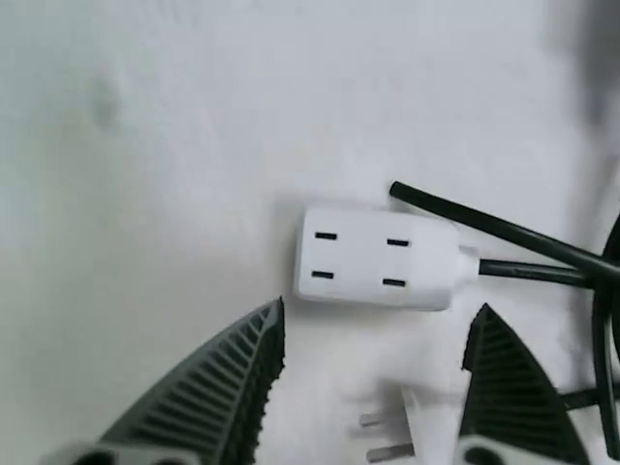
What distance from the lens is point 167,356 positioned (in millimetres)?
169

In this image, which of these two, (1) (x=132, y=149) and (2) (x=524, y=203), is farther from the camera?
(1) (x=132, y=149)

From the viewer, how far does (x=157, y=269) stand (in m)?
0.168

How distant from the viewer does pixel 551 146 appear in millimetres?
138

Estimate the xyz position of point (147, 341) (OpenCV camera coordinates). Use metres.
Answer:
(-0.064, 0.042, 0.171)

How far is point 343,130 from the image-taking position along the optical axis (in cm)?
15.1

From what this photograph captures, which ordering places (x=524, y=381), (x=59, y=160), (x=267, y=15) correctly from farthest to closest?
1. (x=59, y=160)
2. (x=267, y=15)
3. (x=524, y=381)

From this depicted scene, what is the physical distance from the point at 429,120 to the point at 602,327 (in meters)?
0.082

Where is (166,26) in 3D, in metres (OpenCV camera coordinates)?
(-0.054, -0.076, 0.163)

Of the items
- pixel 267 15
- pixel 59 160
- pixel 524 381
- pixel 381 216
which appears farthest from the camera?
pixel 59 160

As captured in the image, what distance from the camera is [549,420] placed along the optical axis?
8.2 cm

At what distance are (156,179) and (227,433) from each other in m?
0.111

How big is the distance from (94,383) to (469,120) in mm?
172

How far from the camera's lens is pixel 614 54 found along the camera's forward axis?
13.3 centimetres

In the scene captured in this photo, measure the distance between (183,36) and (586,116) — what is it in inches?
5.48

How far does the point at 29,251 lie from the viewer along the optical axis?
180 mm

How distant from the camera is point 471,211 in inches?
5.60

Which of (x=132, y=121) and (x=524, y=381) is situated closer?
(x=524, y=381)

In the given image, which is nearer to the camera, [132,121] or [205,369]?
[205,369]

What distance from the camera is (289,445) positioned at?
0.529 ft

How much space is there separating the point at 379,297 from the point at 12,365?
0.526 ft

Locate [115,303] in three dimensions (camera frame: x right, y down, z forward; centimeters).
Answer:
(-7.7, 2.8, 17.3)

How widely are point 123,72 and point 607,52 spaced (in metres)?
0.166
